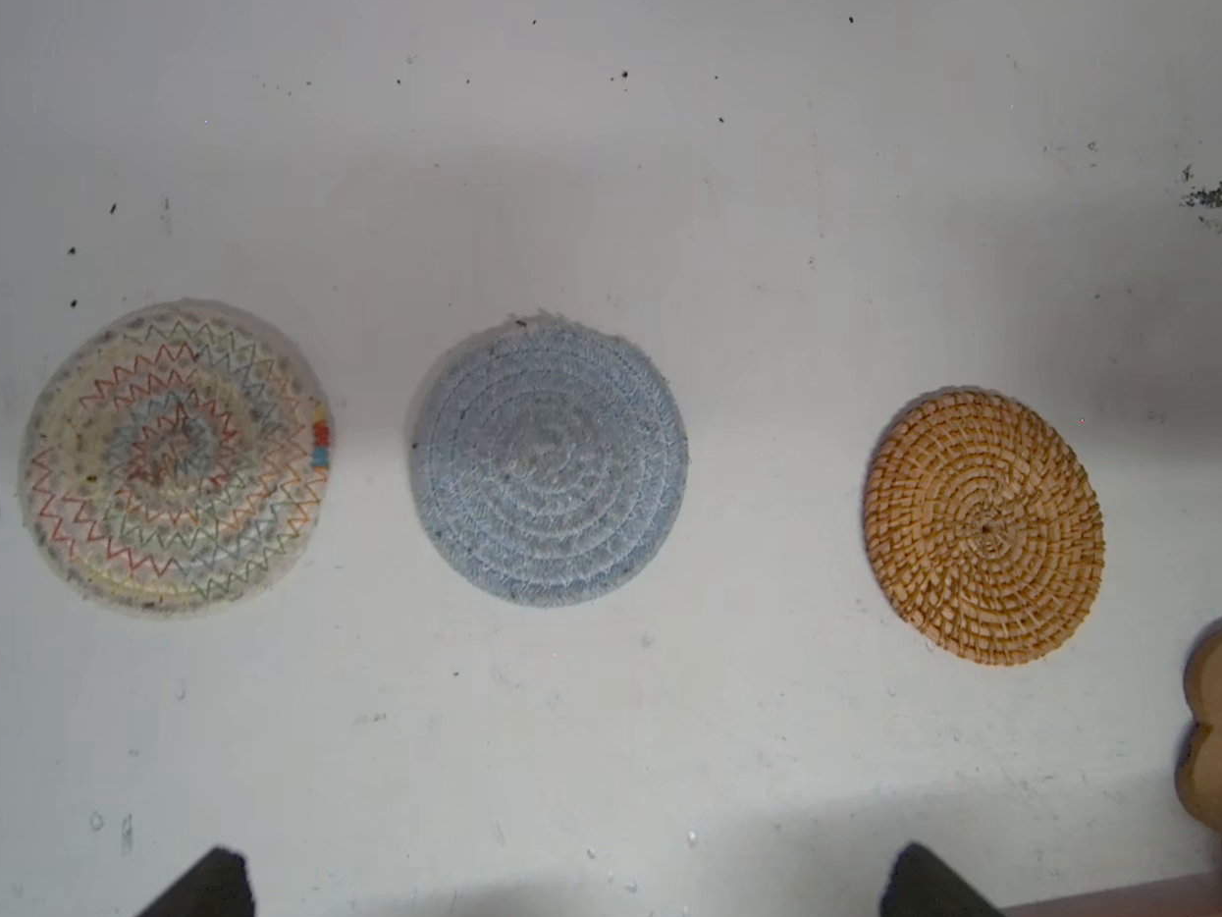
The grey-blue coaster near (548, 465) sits 25.5 cm from the camera.
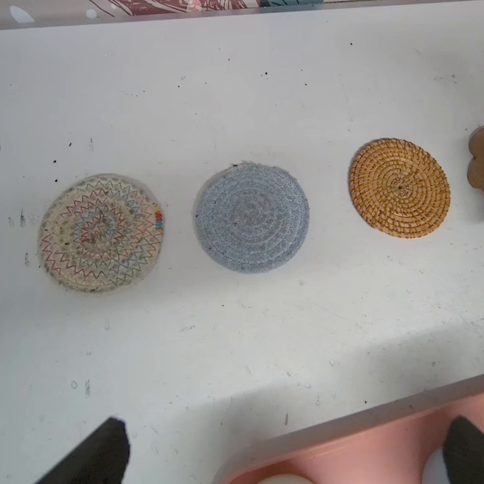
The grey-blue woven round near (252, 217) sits 31.2 cm from the camera.
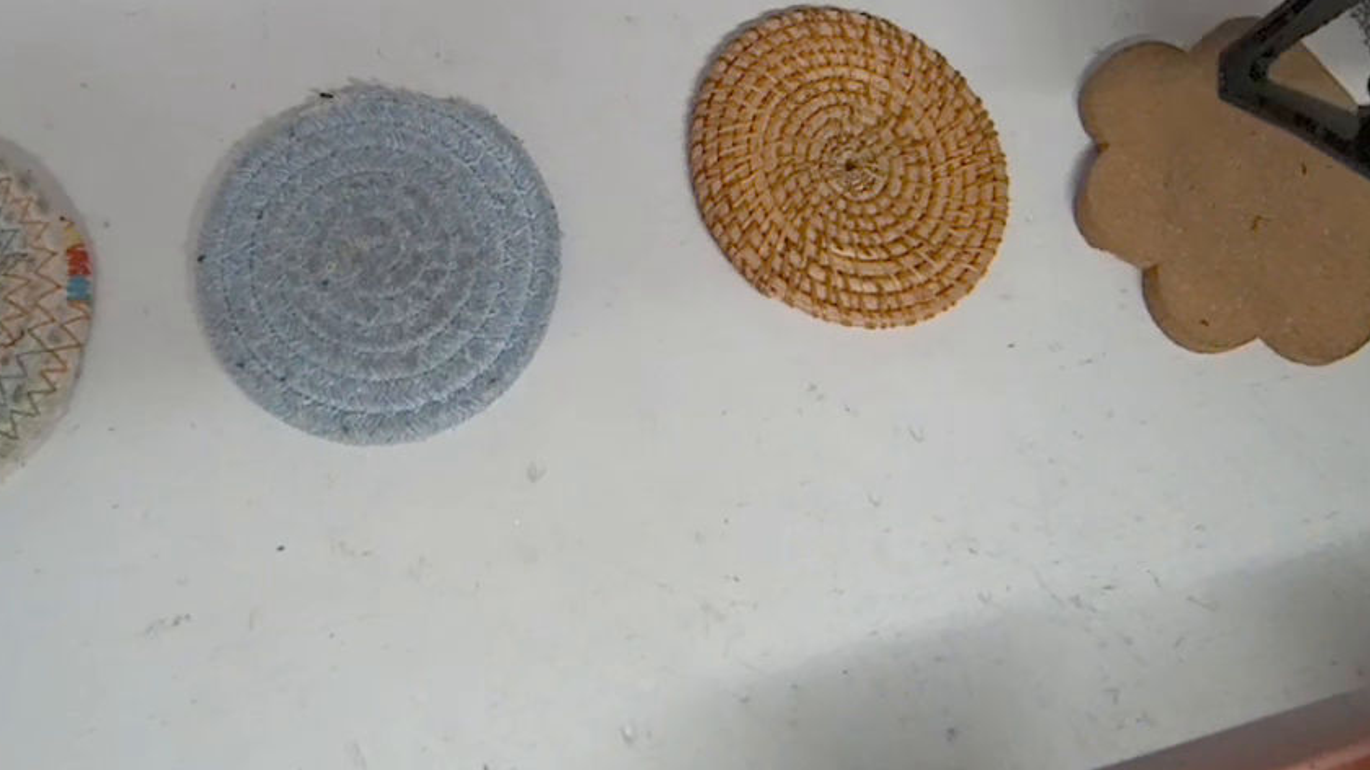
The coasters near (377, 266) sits 32.6 cm from the camera.
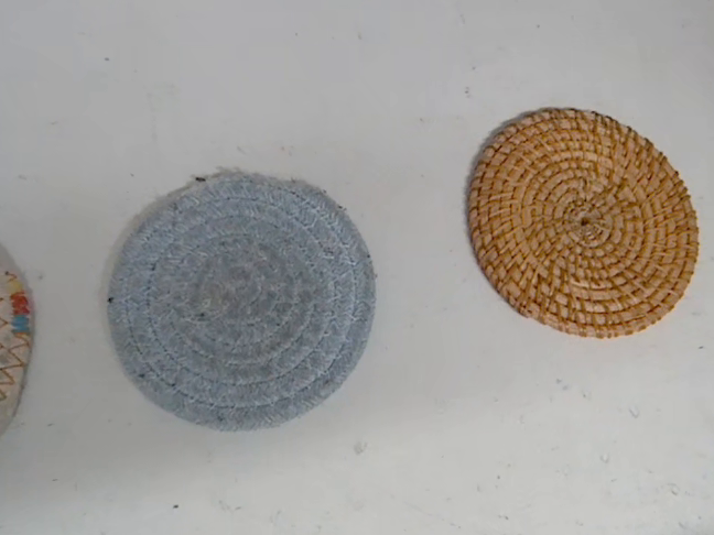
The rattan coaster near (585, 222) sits 33.6 cm from the camera.
